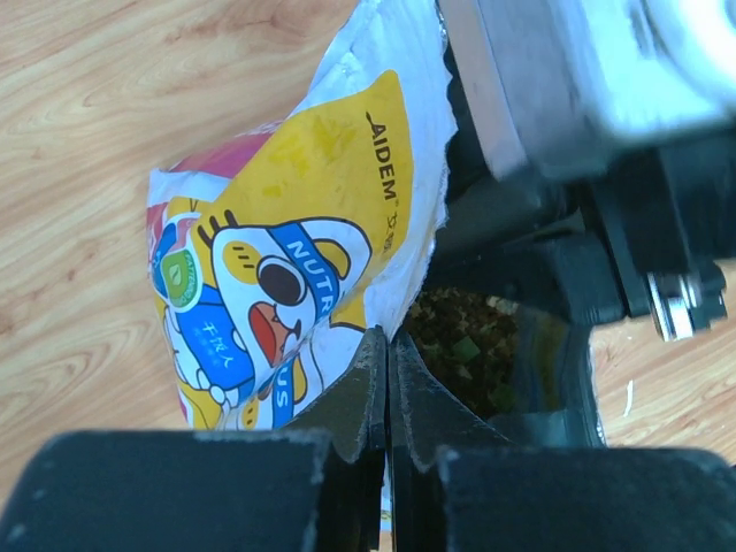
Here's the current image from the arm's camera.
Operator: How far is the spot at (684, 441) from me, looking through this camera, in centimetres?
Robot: Estimated at 44.9 cm.
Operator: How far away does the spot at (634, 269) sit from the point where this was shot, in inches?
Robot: Depth: 4.2 in.
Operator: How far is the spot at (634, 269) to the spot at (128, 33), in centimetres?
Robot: Around 44.6 cm.
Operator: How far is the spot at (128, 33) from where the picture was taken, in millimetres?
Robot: It's roughly 415 mm from the lens.
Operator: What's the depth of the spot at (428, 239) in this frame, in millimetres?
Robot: The camera is 151 mm from the spot at (428, 239).
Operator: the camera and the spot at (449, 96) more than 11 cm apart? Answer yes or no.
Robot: Yes
